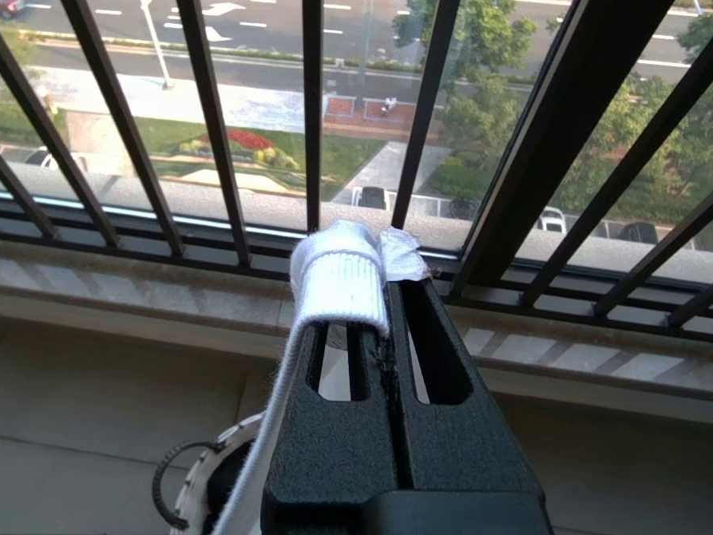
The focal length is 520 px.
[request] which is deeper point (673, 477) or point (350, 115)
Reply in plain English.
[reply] Of the two, point (673, 477) and point (350, 115), the farther is point (673, 477).
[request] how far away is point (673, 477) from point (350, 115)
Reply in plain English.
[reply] Point (673, 477) lies at a distance from point (350, 115) of about 101.7 centimetres.
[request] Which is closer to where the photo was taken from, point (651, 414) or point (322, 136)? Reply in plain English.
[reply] From the camera's viewpoint, the closer of point (651, 414) and point (322, 136) is point (322, 136).
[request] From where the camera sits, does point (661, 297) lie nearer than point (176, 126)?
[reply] no
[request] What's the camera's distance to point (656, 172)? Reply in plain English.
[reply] The estimated depth of point (656, 172) from the camera is 65.8 centimetres.
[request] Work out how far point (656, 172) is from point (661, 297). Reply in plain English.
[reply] Measured point to point, point (656, 172) and point (661, 297) are 31.5 centimetres apart.
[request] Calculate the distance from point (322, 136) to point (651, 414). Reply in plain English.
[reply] The direct distance between point (322, 136) and point (651, 414) works out to 95.0 centimetres.
